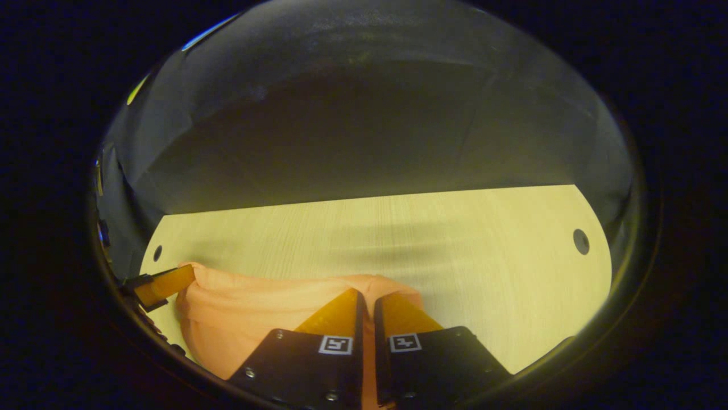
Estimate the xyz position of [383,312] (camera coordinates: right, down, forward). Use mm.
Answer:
(12, 75, 100)

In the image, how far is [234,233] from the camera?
28.1cm

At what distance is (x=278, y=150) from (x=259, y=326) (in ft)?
0.880

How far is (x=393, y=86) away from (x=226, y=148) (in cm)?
25.0

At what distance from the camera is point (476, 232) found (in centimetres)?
23.1

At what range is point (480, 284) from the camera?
17.3 centimetres

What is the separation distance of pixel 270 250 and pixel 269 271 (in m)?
0.041

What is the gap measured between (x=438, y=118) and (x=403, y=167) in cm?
9.3

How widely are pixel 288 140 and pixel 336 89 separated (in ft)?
0.320

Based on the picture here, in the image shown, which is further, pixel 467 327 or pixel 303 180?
pixel 303 180

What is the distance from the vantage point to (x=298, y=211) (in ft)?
0.992

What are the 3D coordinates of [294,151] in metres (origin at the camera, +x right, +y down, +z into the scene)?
(-0.095, -0.090, 0.223)

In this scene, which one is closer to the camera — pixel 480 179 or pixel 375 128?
pixel 375 128

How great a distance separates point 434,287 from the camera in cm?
18.4

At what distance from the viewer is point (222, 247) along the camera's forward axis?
258 mm

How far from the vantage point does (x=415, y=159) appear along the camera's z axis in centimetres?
23.6

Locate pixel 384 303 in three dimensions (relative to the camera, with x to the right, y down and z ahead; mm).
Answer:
(14, 76, 114)

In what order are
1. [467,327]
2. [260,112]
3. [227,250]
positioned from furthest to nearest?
[227,250] > [260,112] > [467,327]

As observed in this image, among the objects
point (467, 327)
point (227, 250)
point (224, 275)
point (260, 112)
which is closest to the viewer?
point (467, 327)

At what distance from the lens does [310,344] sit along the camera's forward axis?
5.8 centimetres

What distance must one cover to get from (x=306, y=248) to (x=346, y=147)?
0.547 ft

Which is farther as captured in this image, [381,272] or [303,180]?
[303,180]

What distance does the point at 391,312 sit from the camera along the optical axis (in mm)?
100
